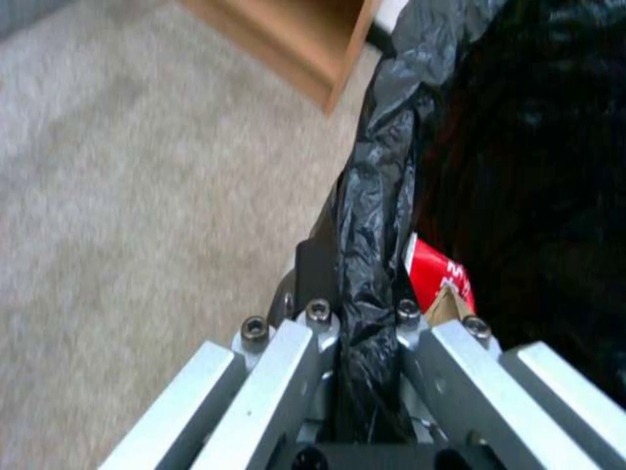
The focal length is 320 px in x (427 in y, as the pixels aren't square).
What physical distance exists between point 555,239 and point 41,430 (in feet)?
1.480

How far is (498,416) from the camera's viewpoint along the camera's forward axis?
6.4 centimetres

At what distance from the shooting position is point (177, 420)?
6.7cm

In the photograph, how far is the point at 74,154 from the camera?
0.421 meters

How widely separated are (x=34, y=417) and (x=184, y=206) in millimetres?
232

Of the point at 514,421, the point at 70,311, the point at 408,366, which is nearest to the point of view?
the point at 514,421

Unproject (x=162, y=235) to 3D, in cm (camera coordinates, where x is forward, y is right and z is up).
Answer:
(41.4, -19.5, 0.0)

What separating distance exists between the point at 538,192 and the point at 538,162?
0.059ft

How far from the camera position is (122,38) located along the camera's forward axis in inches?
21.42

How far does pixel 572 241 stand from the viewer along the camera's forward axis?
0.729ft

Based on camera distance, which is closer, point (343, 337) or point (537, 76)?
point (343, 337)

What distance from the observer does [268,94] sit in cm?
61.1

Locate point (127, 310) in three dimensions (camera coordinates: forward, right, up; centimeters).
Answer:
(36.1, -21.0, -6.4)

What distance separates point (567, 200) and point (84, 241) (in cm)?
47.7

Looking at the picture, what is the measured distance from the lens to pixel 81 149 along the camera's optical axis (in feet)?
1.402

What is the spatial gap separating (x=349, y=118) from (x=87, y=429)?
22.39 inches

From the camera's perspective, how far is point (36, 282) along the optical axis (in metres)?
0.341

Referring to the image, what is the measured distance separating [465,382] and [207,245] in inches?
15.64

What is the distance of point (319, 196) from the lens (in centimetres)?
54.2

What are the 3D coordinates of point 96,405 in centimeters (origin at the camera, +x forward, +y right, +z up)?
(31.3, -21.4, -12.6)

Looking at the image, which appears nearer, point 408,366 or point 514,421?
point 514,421

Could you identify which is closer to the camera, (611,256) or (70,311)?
(611,256)

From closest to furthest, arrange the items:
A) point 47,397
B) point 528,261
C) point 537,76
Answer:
point 537,76 < point 528,261 < point 47,397
